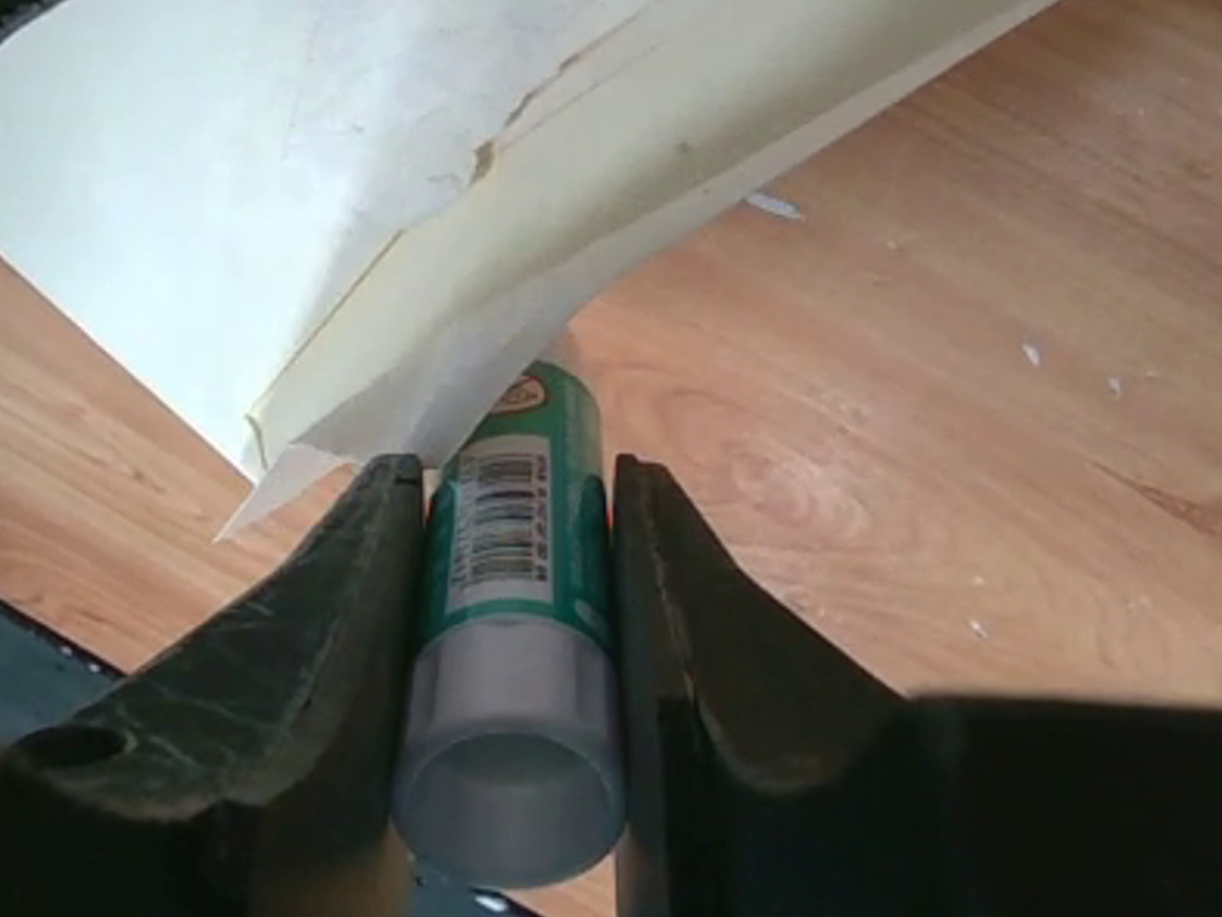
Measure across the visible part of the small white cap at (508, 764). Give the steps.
True size ≈ 2.2 cm
Opposite edges: (508, 620), (508, 887)
Apparent size = 887 - 620 = 267 px
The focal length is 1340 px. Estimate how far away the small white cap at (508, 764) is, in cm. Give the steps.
Distance = focal length × true size / apparent size = 1340 × 2.2 / 267 = 11.0 cm
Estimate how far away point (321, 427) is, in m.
0.22
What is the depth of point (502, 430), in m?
0.14
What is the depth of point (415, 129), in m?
0.19
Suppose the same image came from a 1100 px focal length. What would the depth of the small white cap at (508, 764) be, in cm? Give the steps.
Distance = focal length × true size / apparent size = 1100 × 2.2 / 267 = 9.1 cm
